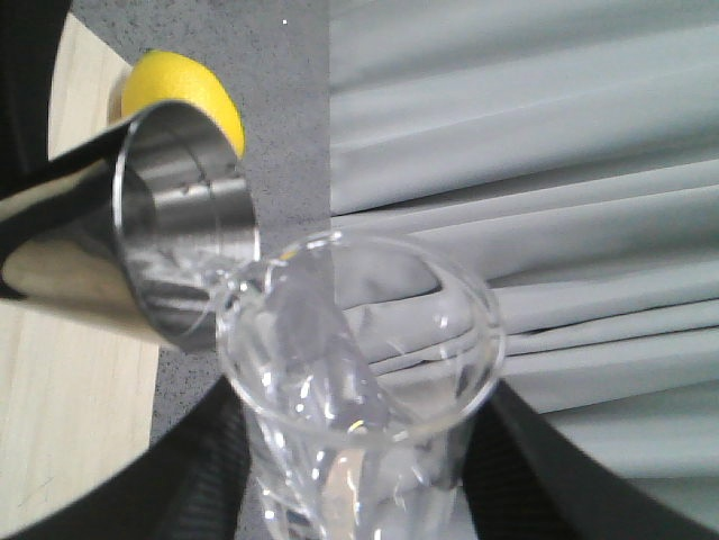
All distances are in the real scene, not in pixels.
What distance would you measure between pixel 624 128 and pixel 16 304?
2.097 ft

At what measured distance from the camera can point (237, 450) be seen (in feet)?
0.312

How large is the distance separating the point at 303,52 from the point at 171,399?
0.476 meters

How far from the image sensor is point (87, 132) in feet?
1.020

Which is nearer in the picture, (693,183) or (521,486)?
(521,486)

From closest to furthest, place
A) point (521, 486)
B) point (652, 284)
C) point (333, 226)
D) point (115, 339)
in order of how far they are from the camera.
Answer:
1. point (521, 486)
2. point (115, 339)
3. point (652, 284)
4. point (333, 226)

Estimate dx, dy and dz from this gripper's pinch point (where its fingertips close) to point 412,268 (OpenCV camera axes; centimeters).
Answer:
(1.1, -2.9, 0.8)

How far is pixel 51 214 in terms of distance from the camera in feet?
0.300

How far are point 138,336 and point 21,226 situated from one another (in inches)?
1.13

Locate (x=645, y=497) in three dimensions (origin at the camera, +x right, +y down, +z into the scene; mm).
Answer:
(35, 30, 70)

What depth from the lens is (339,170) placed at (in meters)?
0.734

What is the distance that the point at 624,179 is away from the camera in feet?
1.932

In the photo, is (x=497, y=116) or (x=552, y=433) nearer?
(x=552, y=433)

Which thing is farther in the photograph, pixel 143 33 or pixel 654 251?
pixel 654 251

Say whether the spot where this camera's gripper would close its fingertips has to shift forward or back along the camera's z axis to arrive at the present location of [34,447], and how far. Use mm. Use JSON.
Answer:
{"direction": "forward", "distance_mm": 142}

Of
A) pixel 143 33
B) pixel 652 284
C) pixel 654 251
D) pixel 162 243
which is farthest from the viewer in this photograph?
pixel 654 251

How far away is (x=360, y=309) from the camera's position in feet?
0.365

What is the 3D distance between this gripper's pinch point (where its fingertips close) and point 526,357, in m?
0.491

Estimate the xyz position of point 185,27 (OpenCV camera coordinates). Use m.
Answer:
(-0.144, -0.186, 0.450)

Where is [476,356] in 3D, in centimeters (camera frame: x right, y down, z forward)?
(2.4, 2.1, 11.5)

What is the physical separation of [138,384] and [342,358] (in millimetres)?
262

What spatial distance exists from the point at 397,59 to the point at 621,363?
479 mm

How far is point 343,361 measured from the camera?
106 millimetres

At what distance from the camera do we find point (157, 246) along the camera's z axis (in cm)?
11.0

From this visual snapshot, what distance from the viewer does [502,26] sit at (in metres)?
0.712

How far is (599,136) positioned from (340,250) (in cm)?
61.7

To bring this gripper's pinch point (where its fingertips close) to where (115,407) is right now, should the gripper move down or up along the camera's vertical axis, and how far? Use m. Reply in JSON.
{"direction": "down", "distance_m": 0.051}
